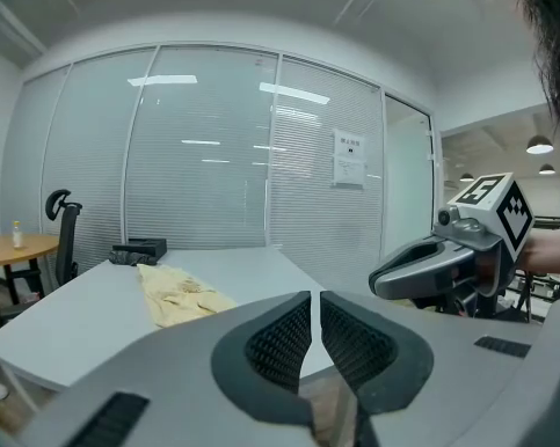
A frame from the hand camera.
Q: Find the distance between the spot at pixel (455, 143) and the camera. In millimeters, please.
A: approximately 1502 millimeters
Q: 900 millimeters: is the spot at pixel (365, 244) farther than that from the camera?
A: yes
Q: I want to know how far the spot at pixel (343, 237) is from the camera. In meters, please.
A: approximately 1.433 meters
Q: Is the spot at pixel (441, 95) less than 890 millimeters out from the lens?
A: no
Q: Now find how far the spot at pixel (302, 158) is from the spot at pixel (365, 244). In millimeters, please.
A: approximately 969 millimeters
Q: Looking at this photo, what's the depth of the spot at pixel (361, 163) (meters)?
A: approximately 1.386 meters
